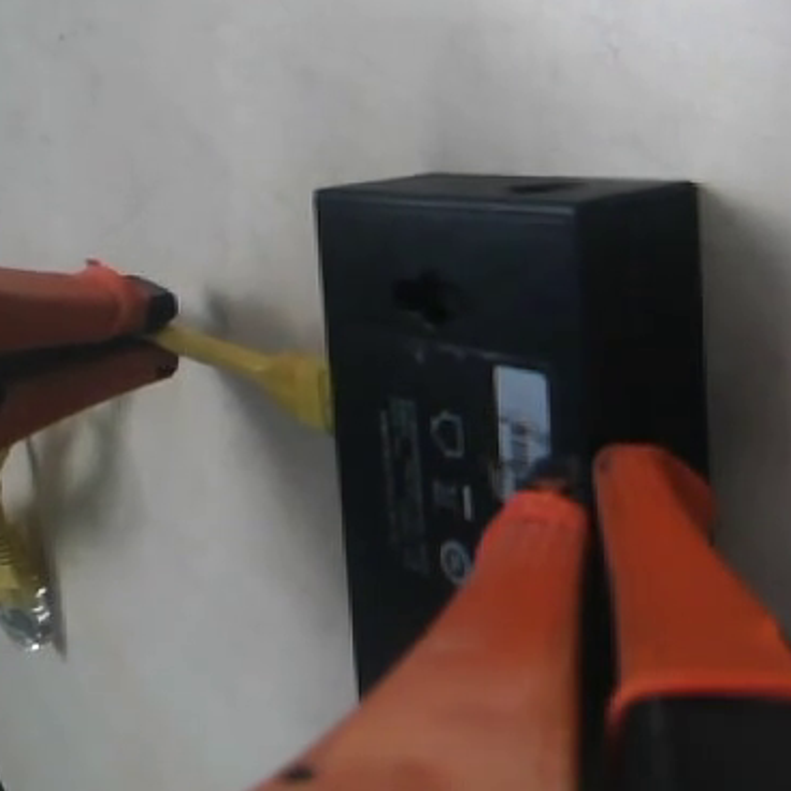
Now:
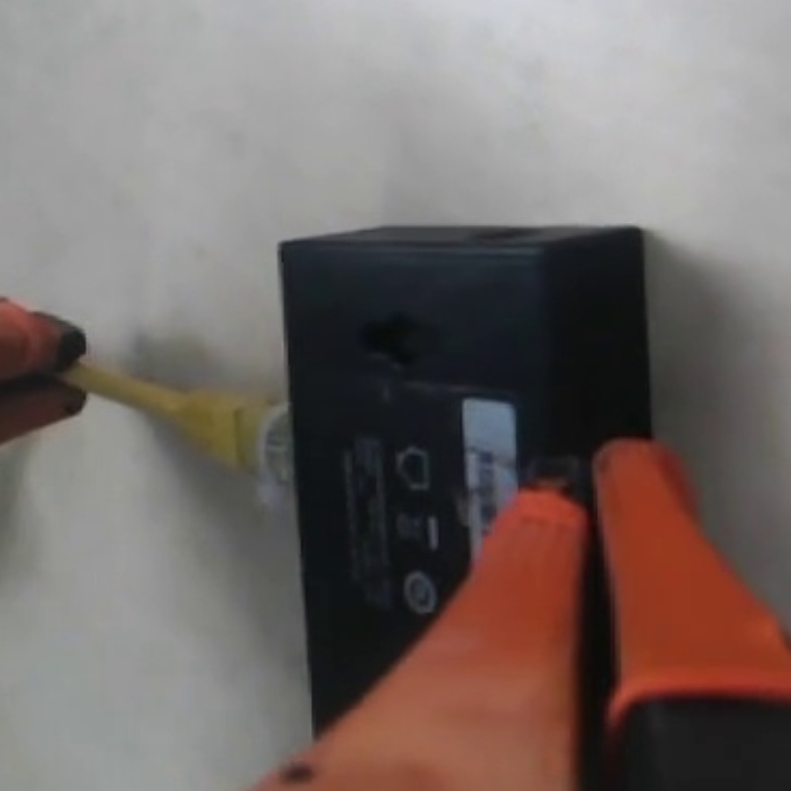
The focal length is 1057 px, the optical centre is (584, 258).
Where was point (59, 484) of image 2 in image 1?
[157, 439]
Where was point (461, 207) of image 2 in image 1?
[536, 147]
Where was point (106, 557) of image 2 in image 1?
[202, 514]
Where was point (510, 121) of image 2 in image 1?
[588, 47]
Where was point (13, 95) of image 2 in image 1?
[101, 43]
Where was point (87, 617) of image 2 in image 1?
[187, 573]
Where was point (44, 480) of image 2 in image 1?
[144, 434]
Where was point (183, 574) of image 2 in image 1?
[273, 535]
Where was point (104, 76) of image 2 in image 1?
[181, 18]
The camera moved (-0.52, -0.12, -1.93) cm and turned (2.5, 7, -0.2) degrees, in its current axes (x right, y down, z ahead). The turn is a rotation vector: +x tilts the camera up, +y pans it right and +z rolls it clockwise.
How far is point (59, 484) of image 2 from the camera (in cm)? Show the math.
Same point in image 1: (157, 439)
Lens distortion: small
Without the rotation = (157, 439) rotated by (-2.5, -7, 0.2) degrees = (-7, 498)
Disparity in x = -7 − 59 = -66 px
Pixels from centre = -7 − 584 = -591 px
Depth = (focal length × move right − pixels from centre × move ahead) ÷ disparity = (1057 × (-0.52) − (-591) × (-1.93)) ÷ (-66) = (-549.64 − 1140.63) ÷ (-66) = -1690.27 ÷ (-66) = 25.6 cm
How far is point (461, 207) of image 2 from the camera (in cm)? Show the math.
Same point in image 1: (536, 147)
Lens distortion: small
Without the rotation = (536, 147) rotated by (-2.5, -7, 0.2) degrees = (406, 192)
Disparity in x = 406 − 461 = -55 px
Pixels from centre = 406 − 584 = -178 px
Depth = (focal length × move right − pixels from centre × move ahead) ÷ disparity = (1057 × (-0.52) − (-178) × (-1.93)) ÷ (-55) = (-549.64 − 343.54) ÷ (-55) = -893.18 ÷ (-55) = 16.2 cm
